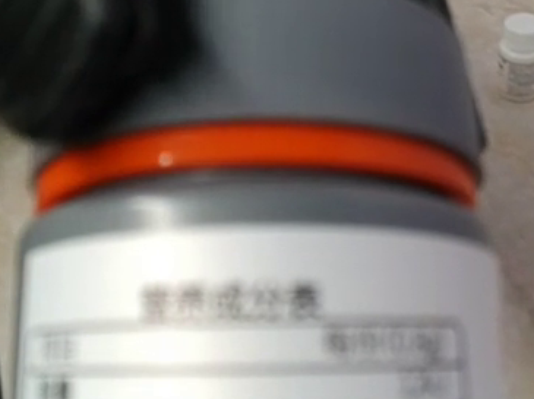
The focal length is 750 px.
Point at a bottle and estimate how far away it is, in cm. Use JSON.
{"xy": [524, 28], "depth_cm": 50.3}
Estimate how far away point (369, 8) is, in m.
0.07
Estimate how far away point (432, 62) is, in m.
0.07
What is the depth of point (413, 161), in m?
0.06
